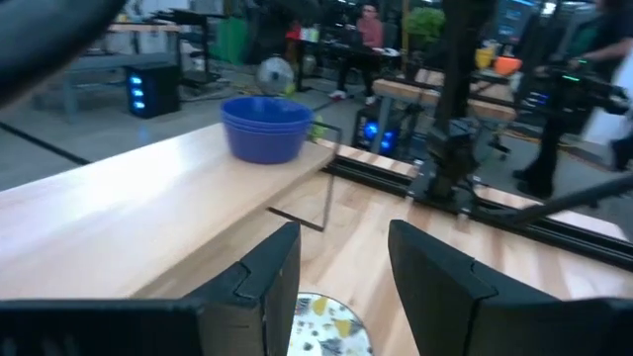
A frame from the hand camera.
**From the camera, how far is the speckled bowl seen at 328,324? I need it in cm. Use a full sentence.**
The z-distance from the camera to the speckled bowl seen at 328,324 is 34.4 cm.

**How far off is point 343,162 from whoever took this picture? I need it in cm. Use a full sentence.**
The camera sees point 343,162 at a depth of 78.9 cm.

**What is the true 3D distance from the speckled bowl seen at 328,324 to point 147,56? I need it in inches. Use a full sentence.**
The distance separating the speckled bowl seen at 328,324 and point 147,56 is roughly 142.0 in.

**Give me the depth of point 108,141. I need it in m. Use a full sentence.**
Point 108,141 appears at a camera distance of 2.489 m.

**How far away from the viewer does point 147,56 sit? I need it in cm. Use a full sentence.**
From where the picture was taken, point 147,56 is about 318.4 cm away.

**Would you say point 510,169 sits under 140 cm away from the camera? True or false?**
False

